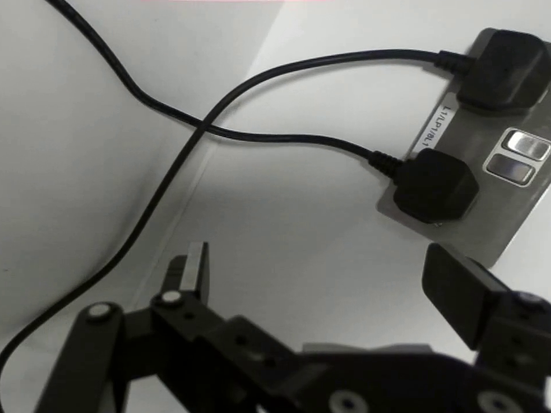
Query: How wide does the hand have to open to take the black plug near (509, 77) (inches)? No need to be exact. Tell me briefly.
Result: The width across the black plug near (509, 77) works out to 2 in.
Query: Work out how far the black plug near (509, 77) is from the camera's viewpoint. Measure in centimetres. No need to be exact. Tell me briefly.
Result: The camera is separated from the black plug near (509, 77) by 24 cm.
